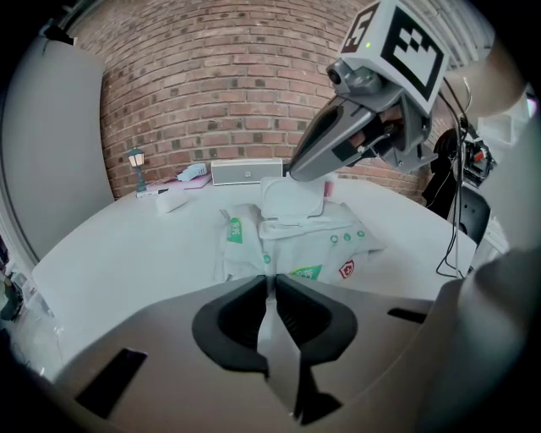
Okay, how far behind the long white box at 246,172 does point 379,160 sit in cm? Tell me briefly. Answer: 18.1 centimeters more distance.
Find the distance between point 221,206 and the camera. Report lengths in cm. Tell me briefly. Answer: Estimated at 27.1 centimeters.
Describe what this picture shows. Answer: A gripper in the foreground faces a white table holding a white and green plastic package, a small lantern and a few other items, while a second hand-held gripper with a black and white marker reaches in from the right in front of a brick wall.
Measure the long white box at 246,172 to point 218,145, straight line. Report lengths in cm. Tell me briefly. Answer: The distance is about 21.1 centimeters.
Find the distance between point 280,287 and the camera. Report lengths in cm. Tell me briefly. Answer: Around 9.9 centimeters.
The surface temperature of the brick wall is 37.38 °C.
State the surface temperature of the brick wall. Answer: 37.38 °C
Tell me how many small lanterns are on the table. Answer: There is one small lantern on the table.
